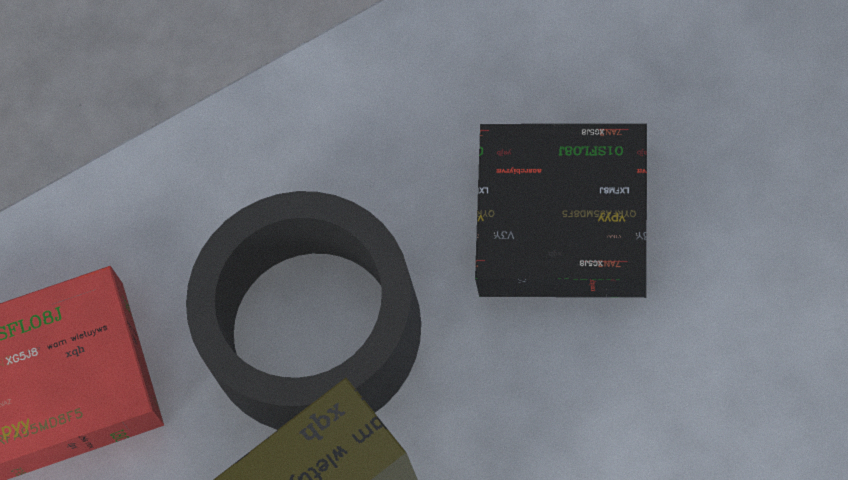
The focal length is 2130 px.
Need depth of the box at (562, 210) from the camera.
Depth: 98.3 centimeters.
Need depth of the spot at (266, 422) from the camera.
Depth: 98.2 centimeters.
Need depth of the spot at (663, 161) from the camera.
Depth: 101.6 centimeters.
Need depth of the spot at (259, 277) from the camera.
Depth: 101.6 centimeters.
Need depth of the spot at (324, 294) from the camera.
Depth: 100.9 centimeters.
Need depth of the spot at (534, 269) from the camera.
Depth: 97.4 centimeters.
